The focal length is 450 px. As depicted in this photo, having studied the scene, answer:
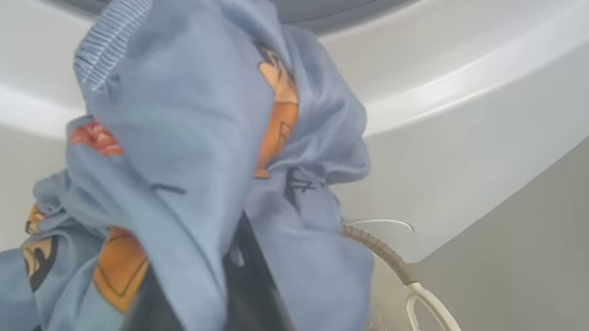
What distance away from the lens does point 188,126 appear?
8.9 cm

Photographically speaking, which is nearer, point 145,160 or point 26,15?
point 145,160

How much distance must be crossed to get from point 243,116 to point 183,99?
1.3 cm

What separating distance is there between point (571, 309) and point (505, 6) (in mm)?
457

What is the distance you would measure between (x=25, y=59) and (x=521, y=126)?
1.047ft

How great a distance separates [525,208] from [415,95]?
1.441 feet

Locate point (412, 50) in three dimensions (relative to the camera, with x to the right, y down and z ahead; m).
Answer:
(0.067, -0.066, 0.265)

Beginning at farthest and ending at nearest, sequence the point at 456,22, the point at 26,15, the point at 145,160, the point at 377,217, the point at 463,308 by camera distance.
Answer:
the point at 463,308, the point at 377,217, the point at 456,22, the point at 26,15, the point at 145,160

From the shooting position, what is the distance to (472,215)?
1.534 feet

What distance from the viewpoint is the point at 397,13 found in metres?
0.241

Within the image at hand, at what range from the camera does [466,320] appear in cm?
52.4

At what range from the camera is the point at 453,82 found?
0.923 feet

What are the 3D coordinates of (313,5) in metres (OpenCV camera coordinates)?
(0.009, -0.079, 0.219)

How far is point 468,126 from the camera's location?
0.319 metres

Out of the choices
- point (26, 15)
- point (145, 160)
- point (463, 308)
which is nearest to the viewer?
point (145, 160)

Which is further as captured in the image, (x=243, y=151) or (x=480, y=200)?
(x=480, y=200)

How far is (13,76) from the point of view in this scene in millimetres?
208

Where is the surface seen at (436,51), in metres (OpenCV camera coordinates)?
(0.080, -0.066, 0.268)

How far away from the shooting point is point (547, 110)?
1.059 ft

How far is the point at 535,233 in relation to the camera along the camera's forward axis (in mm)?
626

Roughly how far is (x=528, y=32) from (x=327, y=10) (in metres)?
0.118

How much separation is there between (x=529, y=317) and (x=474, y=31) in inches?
16.13
